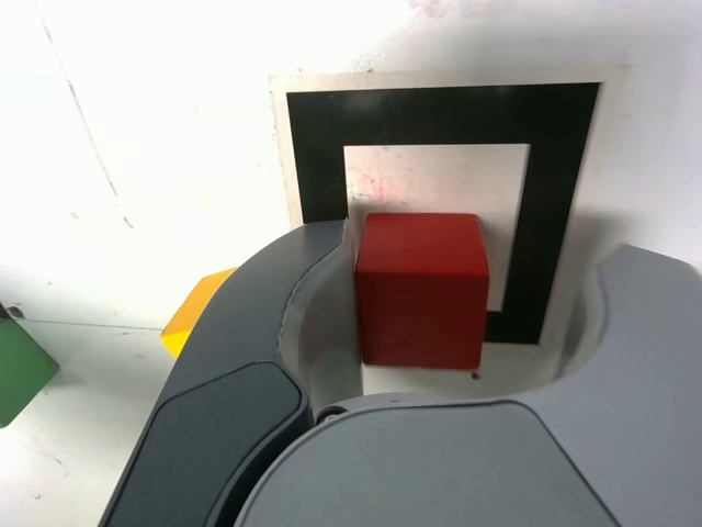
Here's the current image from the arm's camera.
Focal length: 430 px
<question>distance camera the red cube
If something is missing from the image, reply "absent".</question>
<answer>Depth: 0.124 m.</answer>
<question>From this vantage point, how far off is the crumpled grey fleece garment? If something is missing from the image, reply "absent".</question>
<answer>absent</answer>
